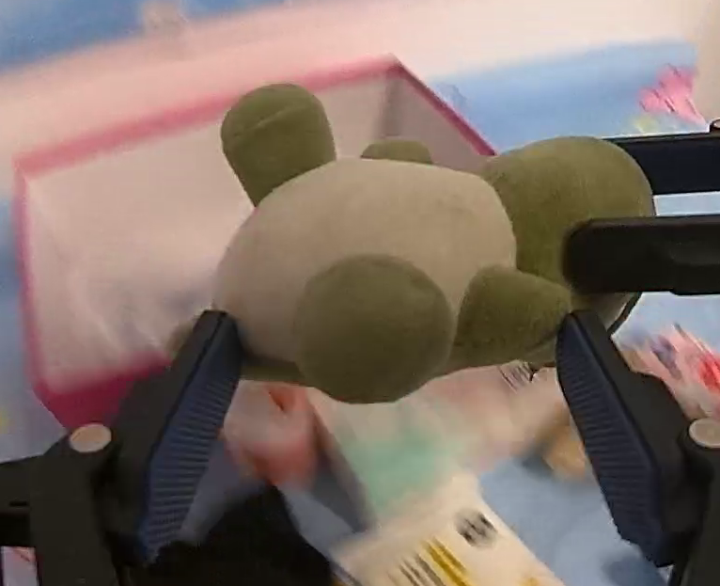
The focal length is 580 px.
Weighing the point at (335,76) against the point at (319,137) for camera distance, the nearer is the point at (319,137).
Taking depth into account, the point at (467,252) and the point at (335,76) are 30.9 cm apart.
From the viewpoint of this photo, the point at (510,257) is 12.2 cm away.
Seen from the camera, the point at (91,288) lies at a depth of 38.1 cm.
The camera is separated from the point at (628,511) by 7.2 cm.
Weighing the point at (467,252) against the point at (56,394) for camera distance, the nearer is the point at (467,252).
